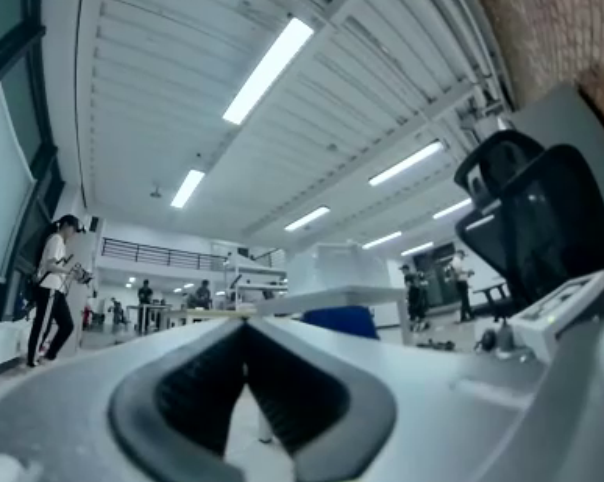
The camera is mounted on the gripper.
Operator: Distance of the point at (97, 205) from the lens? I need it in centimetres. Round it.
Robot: 329
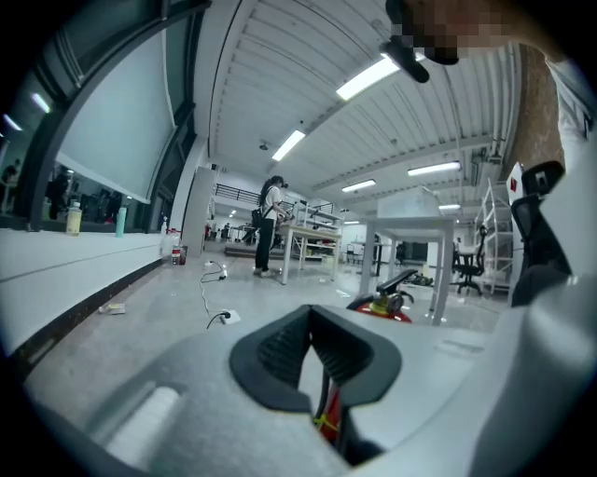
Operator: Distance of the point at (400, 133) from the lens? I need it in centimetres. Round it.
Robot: 195
